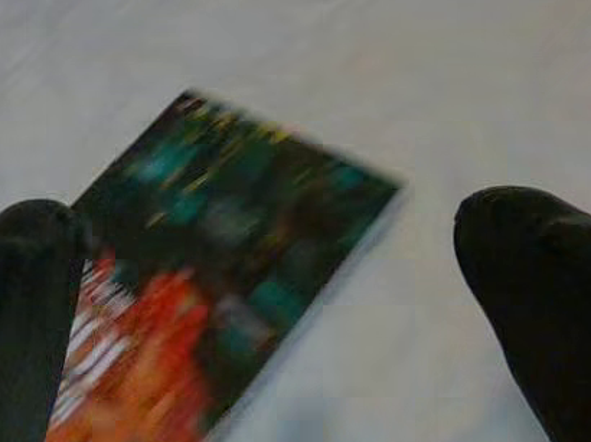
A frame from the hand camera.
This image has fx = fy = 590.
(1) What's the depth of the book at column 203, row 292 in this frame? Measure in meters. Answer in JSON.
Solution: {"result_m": 0.245}
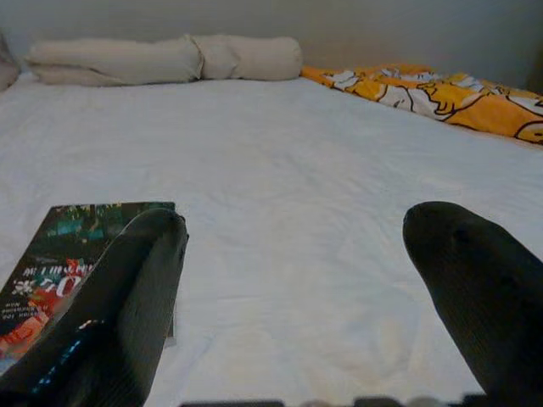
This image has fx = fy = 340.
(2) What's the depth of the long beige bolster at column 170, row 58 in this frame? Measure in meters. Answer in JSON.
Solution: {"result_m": 1.018}
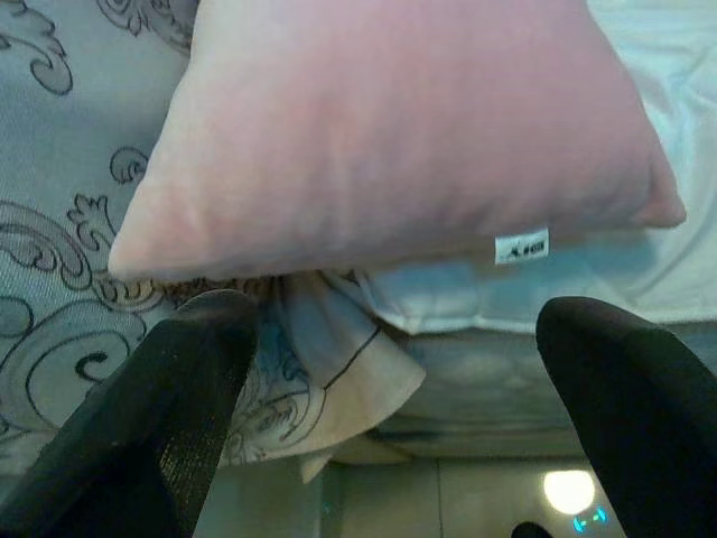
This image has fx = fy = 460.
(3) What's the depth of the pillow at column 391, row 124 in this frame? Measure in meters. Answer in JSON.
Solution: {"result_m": 0.204}
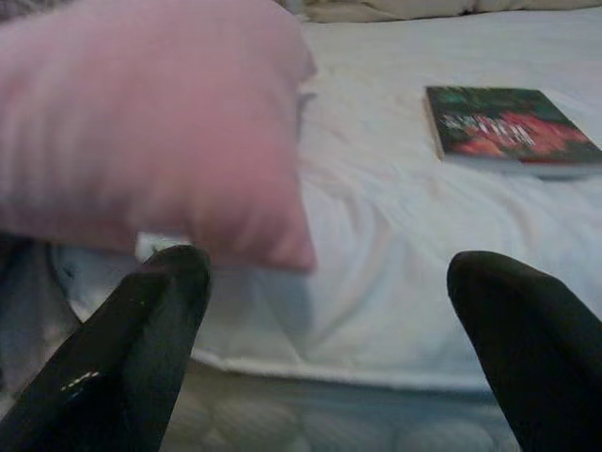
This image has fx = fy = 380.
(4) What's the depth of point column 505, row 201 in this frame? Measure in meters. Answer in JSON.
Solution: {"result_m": 0.322}
